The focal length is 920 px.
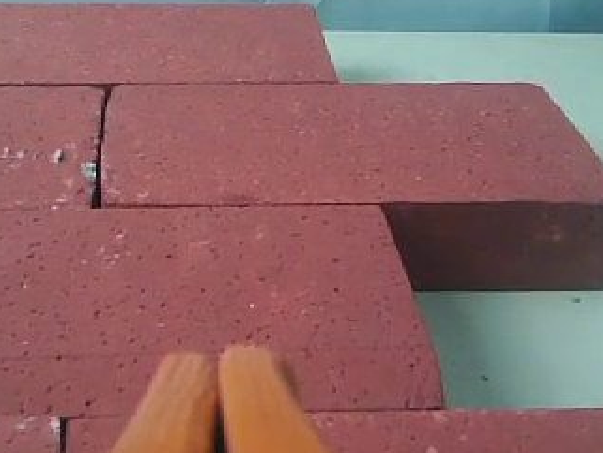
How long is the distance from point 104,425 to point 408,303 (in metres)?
0.124

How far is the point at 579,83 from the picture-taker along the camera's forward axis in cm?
63.6

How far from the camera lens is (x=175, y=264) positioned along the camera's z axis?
1.188 feet

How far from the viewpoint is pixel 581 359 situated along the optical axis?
1.351ft

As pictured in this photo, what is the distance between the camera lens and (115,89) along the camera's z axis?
47.8 centimetres

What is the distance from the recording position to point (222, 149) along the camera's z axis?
0.436 m

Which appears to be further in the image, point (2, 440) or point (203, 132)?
point (203, 132)

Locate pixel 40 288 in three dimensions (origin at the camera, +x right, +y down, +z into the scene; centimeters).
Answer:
(-9.8, 2.3, 34.4)

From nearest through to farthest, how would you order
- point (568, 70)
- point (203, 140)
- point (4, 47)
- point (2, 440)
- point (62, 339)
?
1. point (2, 440)
2. point (62, 339)
3. point (203, 140)
4. point (4, 47)
5. point (568, 70)

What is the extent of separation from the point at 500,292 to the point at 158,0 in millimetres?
382

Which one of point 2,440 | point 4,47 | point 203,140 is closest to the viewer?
point 2,440

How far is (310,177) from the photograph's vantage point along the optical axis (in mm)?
421

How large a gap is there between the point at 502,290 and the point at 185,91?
188 mm

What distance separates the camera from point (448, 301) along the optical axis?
437 millimetres

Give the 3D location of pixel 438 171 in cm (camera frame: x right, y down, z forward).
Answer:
(6.3, -2.5, 43.2)

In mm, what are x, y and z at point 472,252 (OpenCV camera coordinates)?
(77, 12, 430)

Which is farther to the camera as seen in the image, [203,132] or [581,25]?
[581,25]

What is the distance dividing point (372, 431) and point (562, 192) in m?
0.181

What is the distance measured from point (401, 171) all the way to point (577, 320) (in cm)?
10.3

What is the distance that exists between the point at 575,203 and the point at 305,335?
15.5 centimetres

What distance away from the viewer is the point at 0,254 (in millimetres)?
359

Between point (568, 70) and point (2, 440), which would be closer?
point (2, 440)

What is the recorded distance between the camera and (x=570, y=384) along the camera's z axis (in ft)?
1.306
